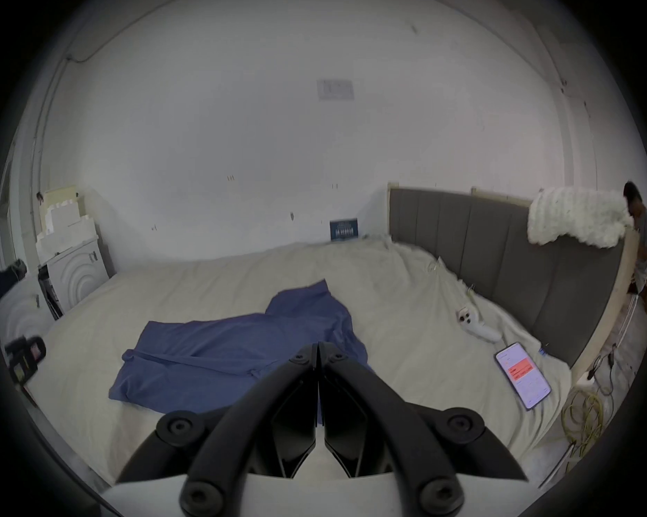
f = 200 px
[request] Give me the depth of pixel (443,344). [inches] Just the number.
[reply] 14.3
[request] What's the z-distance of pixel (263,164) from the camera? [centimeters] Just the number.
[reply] 101.9
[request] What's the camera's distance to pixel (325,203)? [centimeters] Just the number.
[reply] 115.1
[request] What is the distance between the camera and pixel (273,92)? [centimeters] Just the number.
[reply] 86.3
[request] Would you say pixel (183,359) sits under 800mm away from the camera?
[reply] Yep
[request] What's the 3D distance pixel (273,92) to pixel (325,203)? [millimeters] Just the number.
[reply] 769
